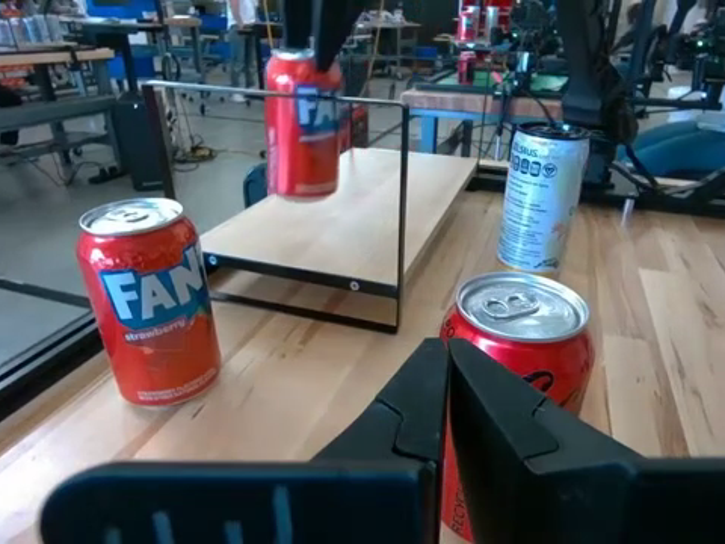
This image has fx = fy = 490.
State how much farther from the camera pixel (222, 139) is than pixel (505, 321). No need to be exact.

4.3 m

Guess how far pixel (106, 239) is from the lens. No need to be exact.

0.3 m

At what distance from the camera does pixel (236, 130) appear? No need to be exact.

4.9 m

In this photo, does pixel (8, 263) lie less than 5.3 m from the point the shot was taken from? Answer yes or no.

yes

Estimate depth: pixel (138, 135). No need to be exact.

3.5 m

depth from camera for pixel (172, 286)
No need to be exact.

0.3 m

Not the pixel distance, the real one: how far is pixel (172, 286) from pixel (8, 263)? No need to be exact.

2.8 m

